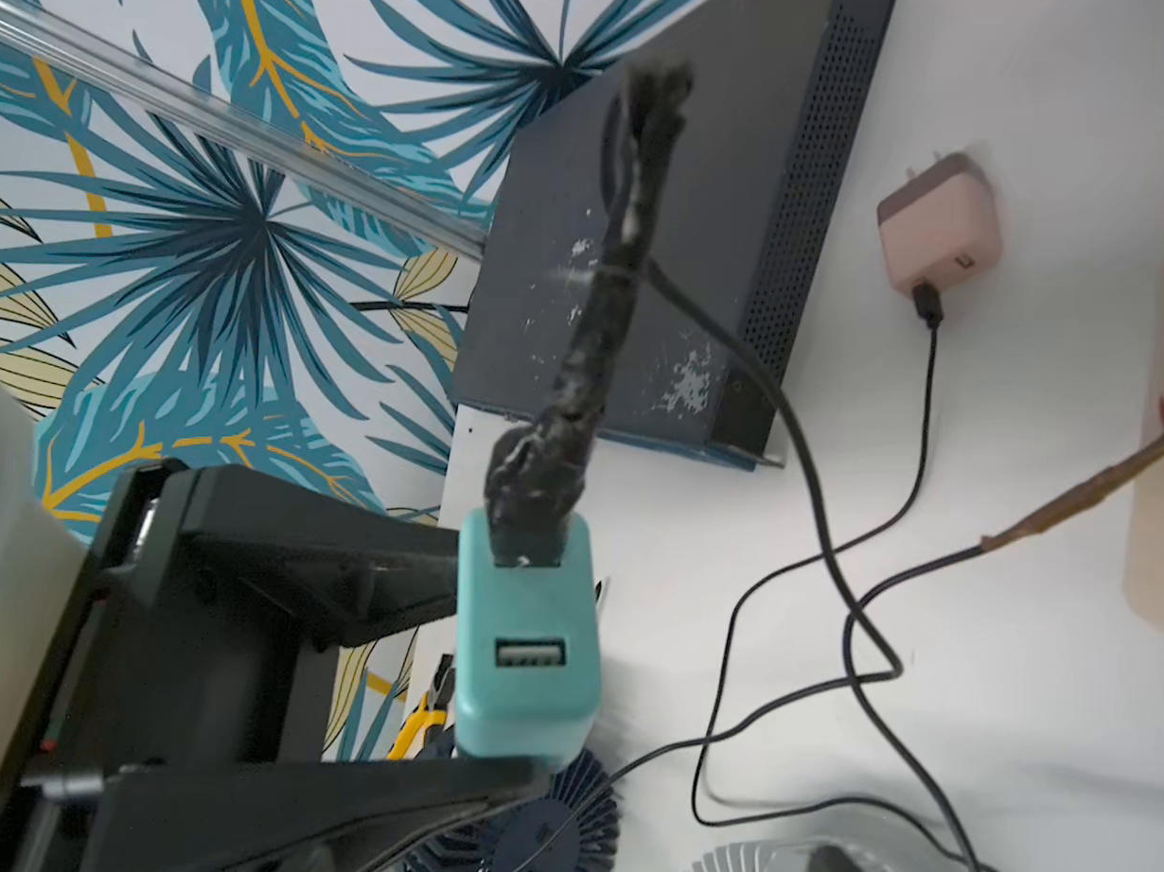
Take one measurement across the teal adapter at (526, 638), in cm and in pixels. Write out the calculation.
Actual size: about 2.5 cm
Edge pixels: (457, 637), (598, 640)
Size in pixels = sqrt((598 - 457)^2 + (640 - 637)^2) = 141 px
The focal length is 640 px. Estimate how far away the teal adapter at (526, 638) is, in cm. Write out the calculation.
Depth = focal length * actual size / size in pixels = 640 * 2.5 / 141 = 11.3 cm
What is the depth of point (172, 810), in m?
0.115
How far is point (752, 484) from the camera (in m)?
0.376
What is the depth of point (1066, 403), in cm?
24.9
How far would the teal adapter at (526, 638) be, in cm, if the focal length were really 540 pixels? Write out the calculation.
Depth = focal length * actual size / size in pixels = 540 * 2.5 / 141 = 9.6 cm
